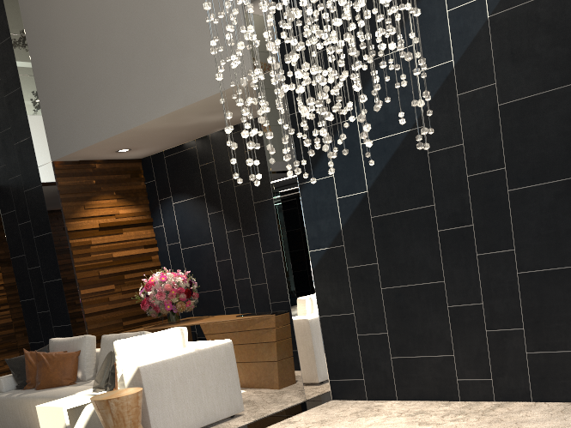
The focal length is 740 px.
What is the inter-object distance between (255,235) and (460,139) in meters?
3.50

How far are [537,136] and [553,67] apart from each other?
415mm

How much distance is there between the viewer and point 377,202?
5.89m

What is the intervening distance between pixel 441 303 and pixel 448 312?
0.09m

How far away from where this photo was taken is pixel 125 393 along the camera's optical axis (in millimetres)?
5204

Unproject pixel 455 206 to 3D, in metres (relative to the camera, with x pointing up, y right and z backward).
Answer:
(0.04, 1.20, -5.47)

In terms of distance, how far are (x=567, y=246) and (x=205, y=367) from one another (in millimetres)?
2860

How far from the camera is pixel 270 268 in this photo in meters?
8.36

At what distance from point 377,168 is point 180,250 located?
4054 millimetres

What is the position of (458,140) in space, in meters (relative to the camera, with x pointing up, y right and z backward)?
(0.48, 1.20, -5.44)

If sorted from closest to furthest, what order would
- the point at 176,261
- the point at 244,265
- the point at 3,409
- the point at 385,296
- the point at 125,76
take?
1. the point at 385,296
2. the point at 3,409
3. the point at 125,76
4. the point at 244,265
5. the point at 176,261

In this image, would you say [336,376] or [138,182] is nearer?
[336,376]

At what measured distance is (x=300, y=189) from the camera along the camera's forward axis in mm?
6359

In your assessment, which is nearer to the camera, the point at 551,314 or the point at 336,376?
the point at 551,314

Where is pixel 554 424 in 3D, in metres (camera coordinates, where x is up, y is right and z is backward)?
(-1.29, 1.66, -4.50)

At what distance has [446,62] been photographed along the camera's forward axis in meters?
5.48

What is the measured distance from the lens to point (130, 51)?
7612 millimetres

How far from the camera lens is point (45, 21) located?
847 centimetres

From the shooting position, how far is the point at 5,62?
9077 millimetres

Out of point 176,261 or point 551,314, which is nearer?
point 551,314

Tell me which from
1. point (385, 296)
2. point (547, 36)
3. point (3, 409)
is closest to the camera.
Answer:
point (547, 36)

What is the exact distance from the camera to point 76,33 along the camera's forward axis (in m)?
8.14

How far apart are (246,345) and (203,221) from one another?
6.58 ft
